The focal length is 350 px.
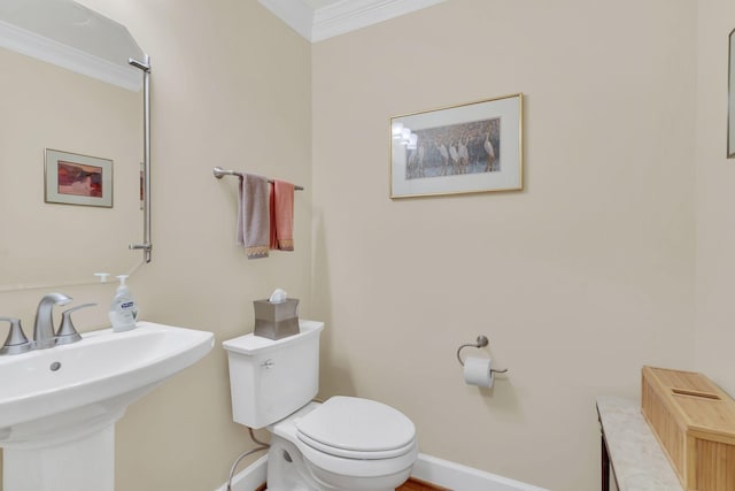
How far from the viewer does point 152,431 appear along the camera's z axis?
1.29 meters

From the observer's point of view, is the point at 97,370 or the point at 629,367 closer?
the point at 97,370

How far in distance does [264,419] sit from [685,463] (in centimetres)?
136

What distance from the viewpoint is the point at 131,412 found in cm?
122

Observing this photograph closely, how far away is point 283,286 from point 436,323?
0.83 m

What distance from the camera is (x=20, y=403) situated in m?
0.65

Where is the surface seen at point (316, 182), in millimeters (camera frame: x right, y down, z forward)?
(-303, -375, 2094)

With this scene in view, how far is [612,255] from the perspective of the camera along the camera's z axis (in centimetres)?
143

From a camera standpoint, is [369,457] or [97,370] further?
[369,457]

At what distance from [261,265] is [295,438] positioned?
0.80 meters

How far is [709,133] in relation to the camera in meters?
1.21

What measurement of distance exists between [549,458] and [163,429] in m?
1.58

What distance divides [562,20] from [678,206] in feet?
2.94

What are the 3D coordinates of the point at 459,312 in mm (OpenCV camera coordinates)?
(448, 323, 1709)

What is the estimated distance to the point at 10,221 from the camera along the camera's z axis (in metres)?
0.97

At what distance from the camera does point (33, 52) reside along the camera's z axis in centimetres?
102

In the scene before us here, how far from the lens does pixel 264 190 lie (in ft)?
5.37

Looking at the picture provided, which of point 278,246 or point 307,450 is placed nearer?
point 307,450

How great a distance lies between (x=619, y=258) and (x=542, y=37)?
1.00 m

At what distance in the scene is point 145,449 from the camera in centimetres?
126

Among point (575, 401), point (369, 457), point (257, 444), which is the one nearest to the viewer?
point (369, 457)

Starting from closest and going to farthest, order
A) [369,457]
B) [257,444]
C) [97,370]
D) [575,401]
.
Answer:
[97,370]
[369,457]
[575,401]
[257,444]

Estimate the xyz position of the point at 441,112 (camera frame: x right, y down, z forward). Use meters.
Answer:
(0.36, -0.66, 1.74)
